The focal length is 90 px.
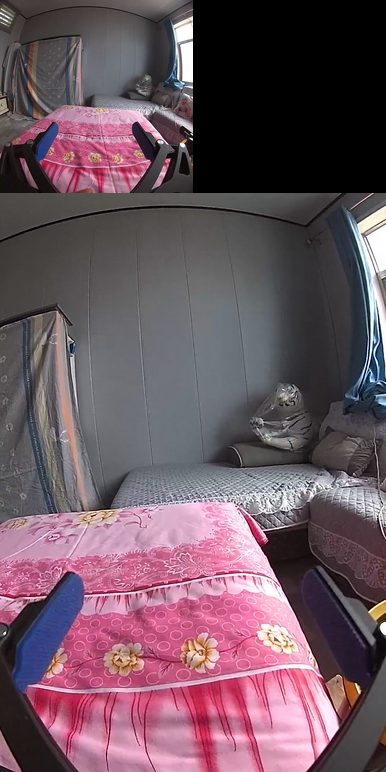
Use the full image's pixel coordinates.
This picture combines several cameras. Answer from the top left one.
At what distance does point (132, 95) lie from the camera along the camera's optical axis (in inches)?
74.20

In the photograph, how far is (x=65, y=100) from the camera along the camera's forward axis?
156.5 cm

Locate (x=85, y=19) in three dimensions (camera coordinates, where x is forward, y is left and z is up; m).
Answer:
(1.737, 0.275, 1.993)

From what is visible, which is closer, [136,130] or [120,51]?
[136,130]

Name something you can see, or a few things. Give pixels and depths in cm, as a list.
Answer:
- pink floral cloth (95, 123): 51.7 cm
- striped sheet (48, 77): 147.4 cm

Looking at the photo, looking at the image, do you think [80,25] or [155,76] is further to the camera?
[155,76]

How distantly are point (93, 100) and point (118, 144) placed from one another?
3.884 feet

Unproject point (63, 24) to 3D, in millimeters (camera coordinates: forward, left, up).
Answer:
(1722, 874, 1885)

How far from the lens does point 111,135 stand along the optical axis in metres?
0.411

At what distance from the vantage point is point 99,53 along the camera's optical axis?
194.8 centimetres

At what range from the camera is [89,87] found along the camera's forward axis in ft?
6.840

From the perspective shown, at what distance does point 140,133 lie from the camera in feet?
0.294

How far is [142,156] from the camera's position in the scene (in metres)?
0.249

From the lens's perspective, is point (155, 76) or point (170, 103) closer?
point (170, 103)

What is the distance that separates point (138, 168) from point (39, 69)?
1877mm

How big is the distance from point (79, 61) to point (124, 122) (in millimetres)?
1347

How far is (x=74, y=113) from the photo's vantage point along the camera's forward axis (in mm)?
640

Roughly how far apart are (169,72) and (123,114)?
1.761 m
